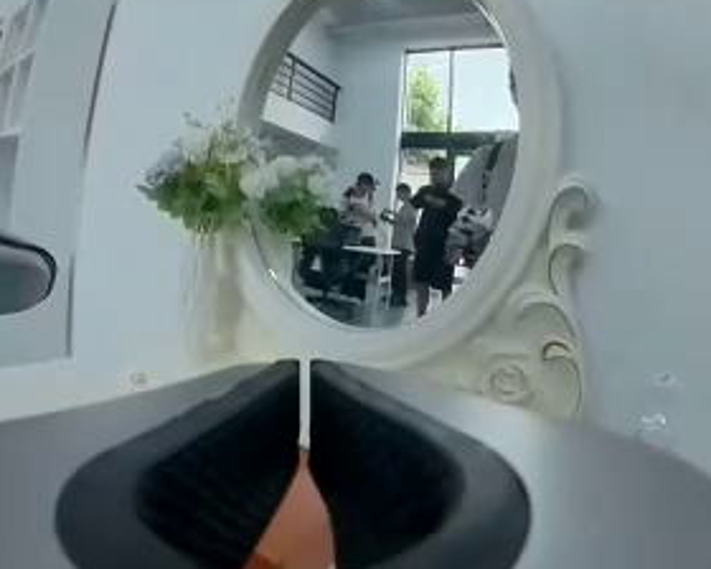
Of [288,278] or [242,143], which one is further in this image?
[288,278]

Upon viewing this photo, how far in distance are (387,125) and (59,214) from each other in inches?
49.72

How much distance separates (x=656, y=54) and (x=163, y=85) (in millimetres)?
1057

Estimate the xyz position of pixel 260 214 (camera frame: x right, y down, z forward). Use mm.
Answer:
(-172, -122, 672)

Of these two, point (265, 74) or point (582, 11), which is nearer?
point (582, 11)

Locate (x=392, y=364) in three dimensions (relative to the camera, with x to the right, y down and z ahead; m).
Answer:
(0.048, 0.104, 0.515)

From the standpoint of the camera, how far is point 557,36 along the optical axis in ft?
1.262

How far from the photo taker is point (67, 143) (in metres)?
1.093

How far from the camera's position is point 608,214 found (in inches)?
15.69

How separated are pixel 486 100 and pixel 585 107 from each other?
129 millimetres

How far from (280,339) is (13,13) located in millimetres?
2008

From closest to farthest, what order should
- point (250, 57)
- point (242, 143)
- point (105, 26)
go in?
point (242, 143), point (250, 57), point (105, 26)

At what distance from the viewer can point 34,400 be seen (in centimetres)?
51.2

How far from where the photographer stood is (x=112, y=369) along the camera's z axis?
26.76 inches

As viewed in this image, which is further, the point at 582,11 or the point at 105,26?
the point at 105,26

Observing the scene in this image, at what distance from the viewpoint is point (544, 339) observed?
1.416 feet

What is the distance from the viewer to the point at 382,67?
0.542 metres

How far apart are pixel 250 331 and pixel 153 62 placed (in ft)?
2.780

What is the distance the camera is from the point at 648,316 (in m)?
0.395

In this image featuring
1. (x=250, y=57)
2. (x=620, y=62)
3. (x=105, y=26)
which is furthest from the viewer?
(x=105, y=26)

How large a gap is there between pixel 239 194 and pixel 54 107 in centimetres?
111.5

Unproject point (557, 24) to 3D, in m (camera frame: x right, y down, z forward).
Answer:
(0.264, -0.304, 0.381)

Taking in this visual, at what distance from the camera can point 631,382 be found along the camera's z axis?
16.09 inches
